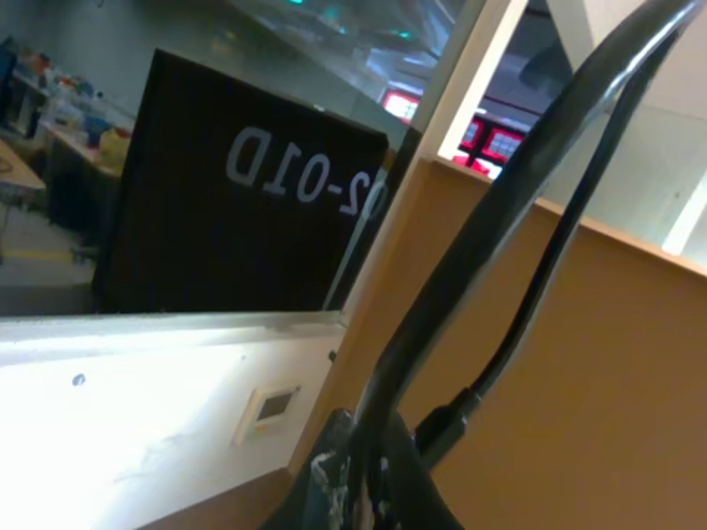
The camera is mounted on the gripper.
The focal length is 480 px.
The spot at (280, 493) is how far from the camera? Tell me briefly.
The camera sees the spot at (280, 493) at a depth of 104.9 centimetres.
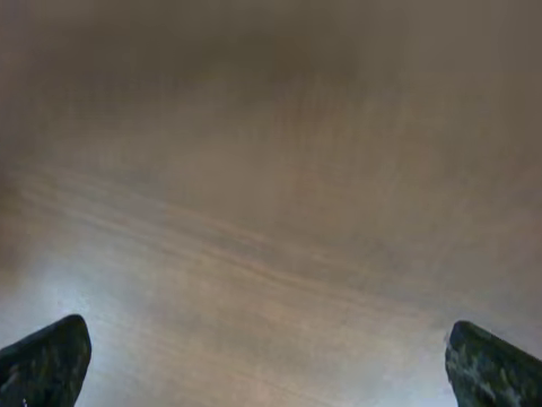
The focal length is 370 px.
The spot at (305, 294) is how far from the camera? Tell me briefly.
The camera sees the spot at (305, 294) at a depth of 26.2 centimetres.
